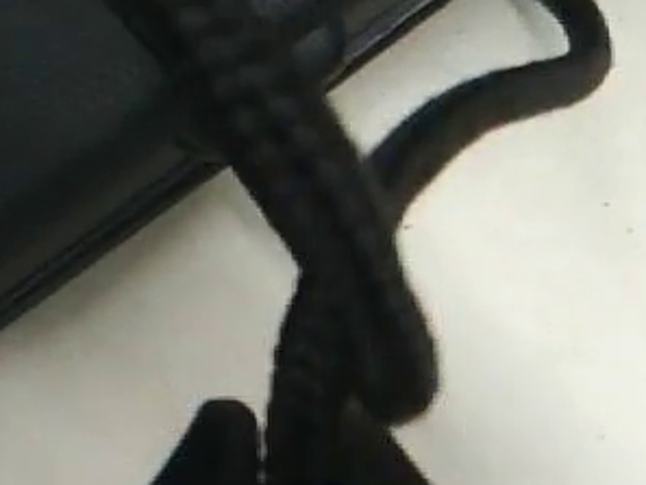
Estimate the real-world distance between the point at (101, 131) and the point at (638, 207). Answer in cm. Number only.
11.2
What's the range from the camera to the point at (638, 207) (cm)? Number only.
21.3
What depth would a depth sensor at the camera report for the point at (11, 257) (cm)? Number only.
15.2
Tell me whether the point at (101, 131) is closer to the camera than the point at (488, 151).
yes
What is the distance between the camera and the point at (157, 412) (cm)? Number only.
21.2
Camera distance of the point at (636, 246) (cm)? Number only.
21.3
